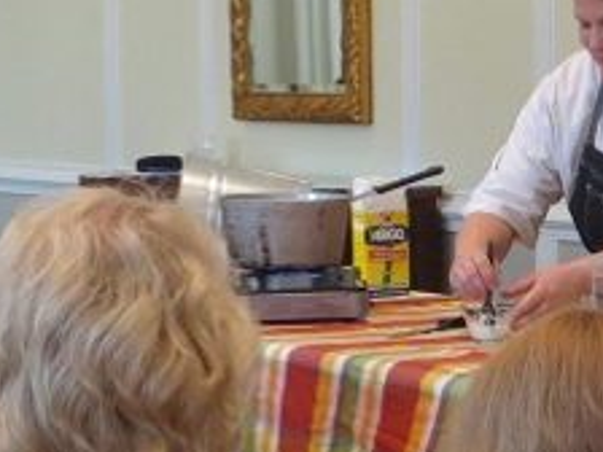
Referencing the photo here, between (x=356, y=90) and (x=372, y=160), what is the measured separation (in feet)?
0.60

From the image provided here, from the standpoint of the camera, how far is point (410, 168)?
7220 mm

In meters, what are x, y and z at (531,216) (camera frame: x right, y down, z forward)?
(0.39, -0.02, 4.87)

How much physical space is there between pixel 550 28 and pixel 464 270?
2.47 metres

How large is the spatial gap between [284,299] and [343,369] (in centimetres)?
48

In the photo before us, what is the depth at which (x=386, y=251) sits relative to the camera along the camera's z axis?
5.31 meters

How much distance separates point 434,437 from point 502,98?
10.8 feet

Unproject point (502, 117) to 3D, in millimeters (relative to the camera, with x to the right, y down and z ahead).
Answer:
(477, -261, 6876)

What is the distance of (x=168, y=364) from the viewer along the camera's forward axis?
237cm

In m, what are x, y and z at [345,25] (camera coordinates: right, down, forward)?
(0.12, -0.51, 7.42)

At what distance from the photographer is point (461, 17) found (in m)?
7.00

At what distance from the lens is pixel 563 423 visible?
204 centimetres

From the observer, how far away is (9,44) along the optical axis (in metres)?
8.93

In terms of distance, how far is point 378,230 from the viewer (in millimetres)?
5346

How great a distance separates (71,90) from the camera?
863 cm

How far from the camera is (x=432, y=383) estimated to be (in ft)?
12.0
